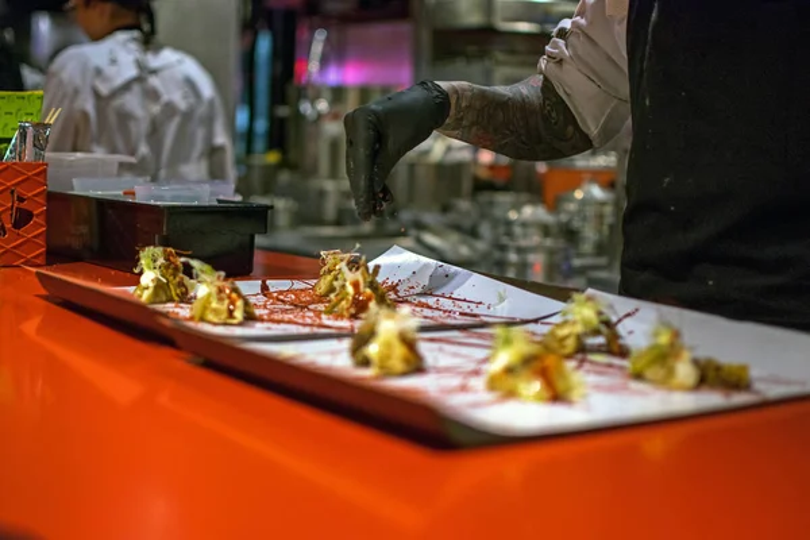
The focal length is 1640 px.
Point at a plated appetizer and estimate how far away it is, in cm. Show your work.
Pixel: (683, 366)
Edge pixels: (633, 354), (749, 382)
Size in the image = √((749 - 633)² + (382 - 354)²) = 119 px
Physical size ≈ 8.5 cm
Depth = focal length × physical size / size in the image = 1640 × 8.5 / 119 = 117.1 cm
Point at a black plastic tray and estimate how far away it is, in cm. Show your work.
Pixel: (153, 227)
Edge pixels: (47, 224), (263, 232)
Size in the image = √((263 - 47)² + (232 - 224)²) = 216 px
Physical size ≈ 22.9 cm
Depth = focal length × physical size / size in the image = 1640 × 22.9 / 216 = 173.9 cm
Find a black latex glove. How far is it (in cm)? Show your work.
Pixel: (388, 139)
Edge pixels: (355, 205), (428, 81)
Size in the image = √((428 - 355)² + (205 - 81)²) = 144 px
Physical size ≈ 13.9 cm
Depth = focal length × physical size / size in the image = 1640 × 13.9 / 144 = 158.3 cm
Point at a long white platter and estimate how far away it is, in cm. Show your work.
Pixel: (409, 288)
Edge pixels: (154, 308), (559, 304)
Size in the image = √((559 - 154)² + (308 - 304)²) = 405 px
Physical size ≈ 36.3 cm
Depth = focal length × physical size / size in the image = 1640 × 36.3 / 405 = 147.0 cm
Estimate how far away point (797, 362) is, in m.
1.216
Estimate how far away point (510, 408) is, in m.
1.105
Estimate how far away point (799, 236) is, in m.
1.532
